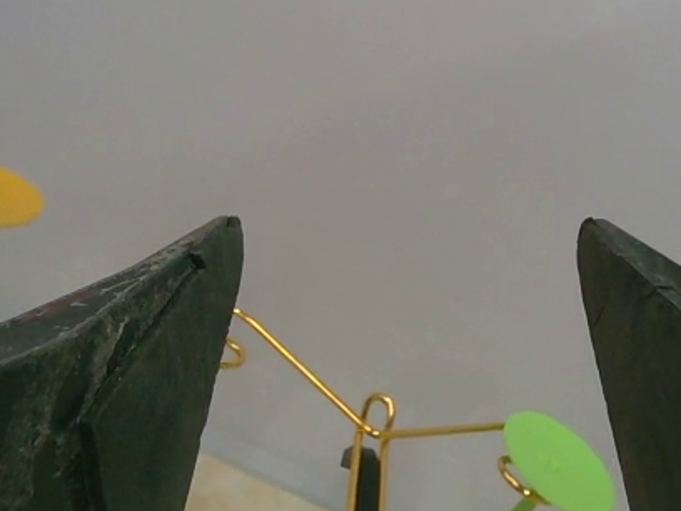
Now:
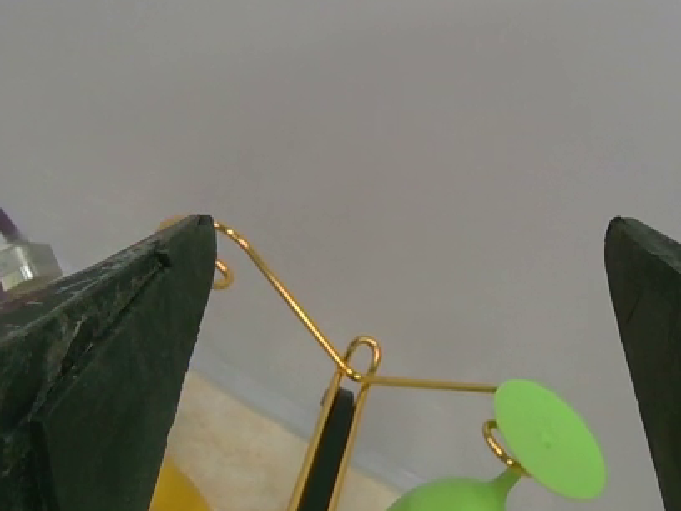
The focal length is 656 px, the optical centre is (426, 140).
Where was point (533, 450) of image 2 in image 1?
[545, 477]
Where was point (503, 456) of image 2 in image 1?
[519, 487]
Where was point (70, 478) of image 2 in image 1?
on the gripper
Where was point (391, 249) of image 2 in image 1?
[387, 308]
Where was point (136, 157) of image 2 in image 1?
[132, 251]
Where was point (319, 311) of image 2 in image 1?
[324, 377]
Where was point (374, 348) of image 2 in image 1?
[388, 403]
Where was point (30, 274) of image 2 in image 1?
hidden
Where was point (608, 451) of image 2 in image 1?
[615, 475]
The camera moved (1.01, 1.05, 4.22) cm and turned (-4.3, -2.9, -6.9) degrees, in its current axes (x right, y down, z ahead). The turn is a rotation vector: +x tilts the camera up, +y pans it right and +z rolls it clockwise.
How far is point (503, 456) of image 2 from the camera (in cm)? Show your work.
In image 1: (519, 487)
Lens distortion: small
Without the rotation = (519, 487) rotated by (4.3, 2.9, 6.9) degrees = (511, 439)
Shift in y = 439 − 456 = -17 px
Pixels from centre = 439 − 140 = 299 px
Depth = (focal length × move down − pixels from centre × move ahead) / shift = (656 × 1.05 − 299 × 4.22) / (-17) = (688.8 − 1261.78) / (-17) = -572.98 / (-17) = 33.7 cm
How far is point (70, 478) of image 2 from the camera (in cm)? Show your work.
In image 1: it moves with the camera, so can't triangulate
Estimated depth ≈ 8.8 cm
